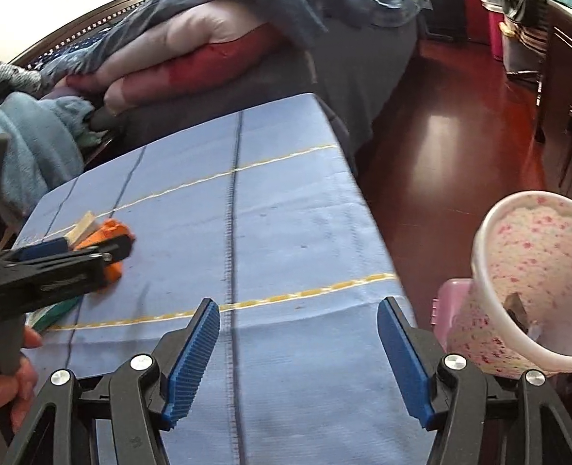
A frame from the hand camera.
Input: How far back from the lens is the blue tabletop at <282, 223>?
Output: 9.1 inches
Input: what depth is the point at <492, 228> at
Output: 10.7 inches
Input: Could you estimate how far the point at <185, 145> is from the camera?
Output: 14.9 inches
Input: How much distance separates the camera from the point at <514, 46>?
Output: 43.1 inches
